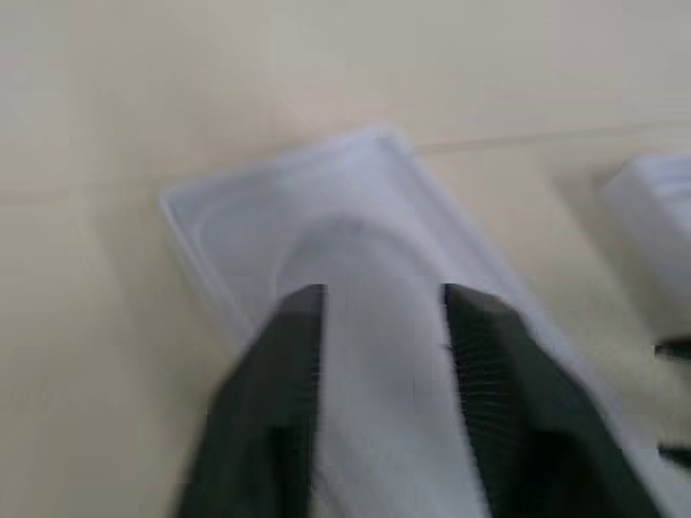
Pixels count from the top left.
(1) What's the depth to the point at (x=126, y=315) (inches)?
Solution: 4.8 inches
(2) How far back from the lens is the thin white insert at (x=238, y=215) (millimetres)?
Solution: 147 millimetres
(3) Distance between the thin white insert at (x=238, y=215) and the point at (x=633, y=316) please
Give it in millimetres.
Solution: 167 millimetres
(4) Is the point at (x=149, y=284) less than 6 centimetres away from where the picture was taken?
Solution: no
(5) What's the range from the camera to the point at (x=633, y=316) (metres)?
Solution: 0.178 metres
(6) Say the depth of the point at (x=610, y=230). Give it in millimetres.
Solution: 202 millimetres
